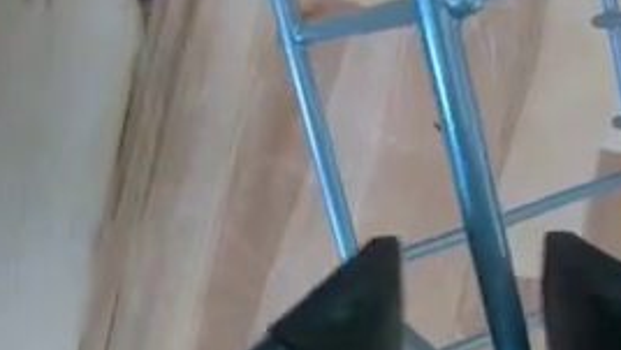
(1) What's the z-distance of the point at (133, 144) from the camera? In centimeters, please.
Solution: 23.2 cm
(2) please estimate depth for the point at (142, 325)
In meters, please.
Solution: 0.239 m
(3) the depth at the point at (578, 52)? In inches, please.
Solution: 10.5 in
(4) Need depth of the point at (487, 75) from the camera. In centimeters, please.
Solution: 25.8 cm
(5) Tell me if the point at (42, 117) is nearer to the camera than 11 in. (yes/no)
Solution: yes
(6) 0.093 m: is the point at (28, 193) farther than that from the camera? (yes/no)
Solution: yes
